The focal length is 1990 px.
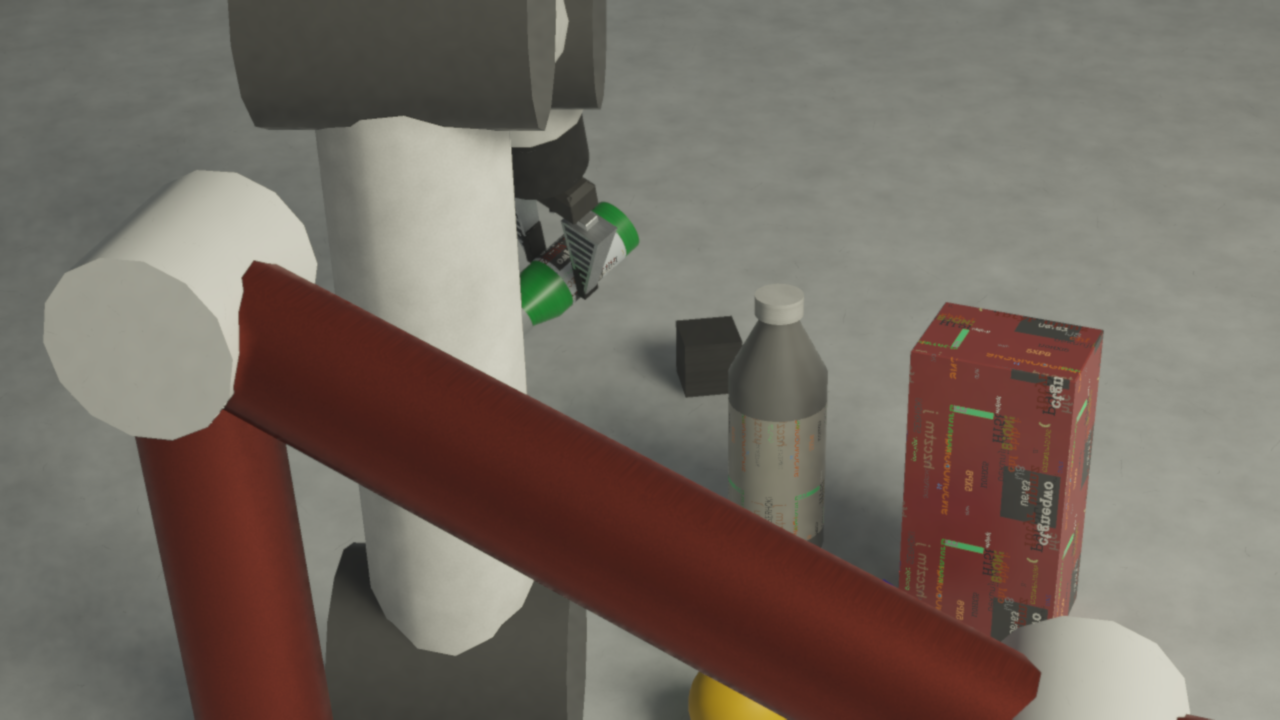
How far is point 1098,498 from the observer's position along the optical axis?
1.331m

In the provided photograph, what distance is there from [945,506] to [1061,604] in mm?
97

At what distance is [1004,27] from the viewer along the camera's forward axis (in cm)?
216.9

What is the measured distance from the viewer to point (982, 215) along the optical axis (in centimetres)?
173.6

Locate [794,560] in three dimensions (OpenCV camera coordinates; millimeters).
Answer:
(41, 53, 526)

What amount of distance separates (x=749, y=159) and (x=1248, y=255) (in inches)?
18.24

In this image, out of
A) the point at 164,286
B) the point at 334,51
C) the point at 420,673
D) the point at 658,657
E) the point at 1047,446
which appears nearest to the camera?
the point at 164,286

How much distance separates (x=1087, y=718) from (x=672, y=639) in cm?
11.0

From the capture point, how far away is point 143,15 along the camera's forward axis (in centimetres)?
226.5

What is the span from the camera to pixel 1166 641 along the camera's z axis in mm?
1191

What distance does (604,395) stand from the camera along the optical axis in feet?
4.817

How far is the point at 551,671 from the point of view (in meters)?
0.940

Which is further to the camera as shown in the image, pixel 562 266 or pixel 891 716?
pixel 562 266

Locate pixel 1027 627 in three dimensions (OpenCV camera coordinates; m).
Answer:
(0.104, 0.072, 0.535)

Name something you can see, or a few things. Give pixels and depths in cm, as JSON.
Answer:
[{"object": "box", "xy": [998, 466], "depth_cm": 113.3}]

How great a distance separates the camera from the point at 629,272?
1.650m

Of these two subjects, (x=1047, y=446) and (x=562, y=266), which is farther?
(x=562, y=266)

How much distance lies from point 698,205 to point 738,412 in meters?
0.563
